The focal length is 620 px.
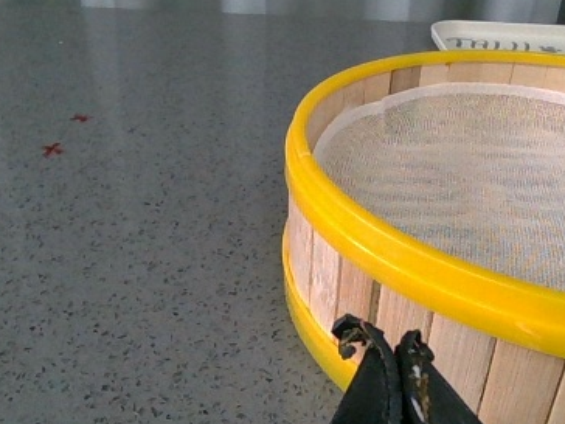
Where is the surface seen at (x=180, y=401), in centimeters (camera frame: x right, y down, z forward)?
(-3.3, 6.3, 20.6)

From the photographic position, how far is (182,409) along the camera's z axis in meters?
0.203

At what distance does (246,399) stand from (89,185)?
0.571 feet

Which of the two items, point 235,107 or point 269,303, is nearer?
point 269,303

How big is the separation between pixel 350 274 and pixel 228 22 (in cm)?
51.2

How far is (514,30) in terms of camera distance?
628 millimetres

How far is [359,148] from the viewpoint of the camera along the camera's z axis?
11.43 inches

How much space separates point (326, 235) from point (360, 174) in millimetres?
94

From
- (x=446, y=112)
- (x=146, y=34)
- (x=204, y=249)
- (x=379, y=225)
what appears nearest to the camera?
(x=379, y=225)

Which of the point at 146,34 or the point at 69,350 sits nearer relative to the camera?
the point at 69,350

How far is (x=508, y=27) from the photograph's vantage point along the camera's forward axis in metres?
0.629

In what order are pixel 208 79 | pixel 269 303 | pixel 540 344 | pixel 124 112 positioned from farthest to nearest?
pixel 208 79 > pixel 124 112 > pixel 269 303 > pixel 540 344

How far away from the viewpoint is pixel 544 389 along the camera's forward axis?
0.156 m

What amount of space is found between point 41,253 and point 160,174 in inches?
3.41

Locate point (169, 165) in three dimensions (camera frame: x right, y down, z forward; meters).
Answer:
(-0.063, -0.026, 0.356)

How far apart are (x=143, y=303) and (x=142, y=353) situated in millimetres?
29

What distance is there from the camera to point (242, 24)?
25.29 inches

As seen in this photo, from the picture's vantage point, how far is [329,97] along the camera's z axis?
274 millimetres

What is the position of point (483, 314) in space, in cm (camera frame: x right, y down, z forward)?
(5.1, 2.6, 15.3)

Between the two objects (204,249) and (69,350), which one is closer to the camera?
(69,350)

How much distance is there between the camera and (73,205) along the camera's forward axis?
31.7 cm

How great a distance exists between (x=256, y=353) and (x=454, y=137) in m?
0.163

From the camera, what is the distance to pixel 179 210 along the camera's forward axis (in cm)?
31.3
